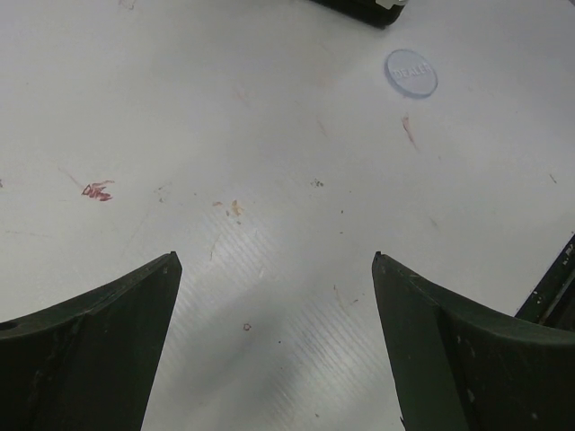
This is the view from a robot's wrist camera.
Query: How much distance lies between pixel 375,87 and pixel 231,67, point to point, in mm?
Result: The distance is about 119 mm.
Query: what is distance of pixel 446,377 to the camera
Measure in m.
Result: It's roughly 0.08 m from the lens.
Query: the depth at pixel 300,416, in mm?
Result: Close to 192 mm.
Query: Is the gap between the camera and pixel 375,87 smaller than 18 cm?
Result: no
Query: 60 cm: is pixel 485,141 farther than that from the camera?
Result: no
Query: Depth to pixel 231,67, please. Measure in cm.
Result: The camera is 26 cm from pixel 231,67.
